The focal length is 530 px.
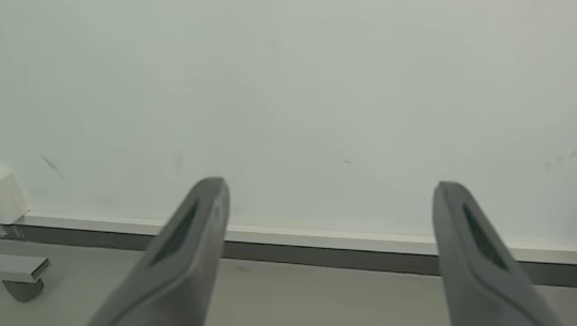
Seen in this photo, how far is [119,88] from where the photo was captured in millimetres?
822

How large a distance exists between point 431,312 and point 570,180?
0.871 feet

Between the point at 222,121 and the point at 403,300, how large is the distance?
1.247 ft

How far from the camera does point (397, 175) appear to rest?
0.73 metres

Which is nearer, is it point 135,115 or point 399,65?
point 399,65

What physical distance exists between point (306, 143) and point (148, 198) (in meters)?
0.33

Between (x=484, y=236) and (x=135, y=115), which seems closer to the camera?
(x=484, y=236)

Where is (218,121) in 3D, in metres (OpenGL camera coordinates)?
(-0.105, 0.063, -0.791)

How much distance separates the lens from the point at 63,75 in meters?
0.85

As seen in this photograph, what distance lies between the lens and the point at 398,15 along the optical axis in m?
0.62

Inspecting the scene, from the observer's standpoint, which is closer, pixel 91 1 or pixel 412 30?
pixel 412 30

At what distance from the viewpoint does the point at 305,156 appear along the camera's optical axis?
768mm

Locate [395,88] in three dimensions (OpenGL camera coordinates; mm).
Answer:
(137, 97, -666)

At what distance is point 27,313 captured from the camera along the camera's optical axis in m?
0.90

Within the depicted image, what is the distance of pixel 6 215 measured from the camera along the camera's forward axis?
1.01 meters

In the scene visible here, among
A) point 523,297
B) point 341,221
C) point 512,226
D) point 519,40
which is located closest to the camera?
point 523,297

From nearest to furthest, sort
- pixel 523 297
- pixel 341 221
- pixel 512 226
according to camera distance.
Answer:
pixel 523 297, pixel 512 226, pixel 341 221

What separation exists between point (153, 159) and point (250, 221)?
7.39 inches

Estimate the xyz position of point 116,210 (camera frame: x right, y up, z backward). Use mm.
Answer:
(-308, -84, -967)

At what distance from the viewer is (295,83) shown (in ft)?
2.34

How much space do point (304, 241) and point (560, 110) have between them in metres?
0.43

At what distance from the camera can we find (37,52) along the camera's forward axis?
84.4cm

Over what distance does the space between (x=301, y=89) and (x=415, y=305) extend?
0.35 m
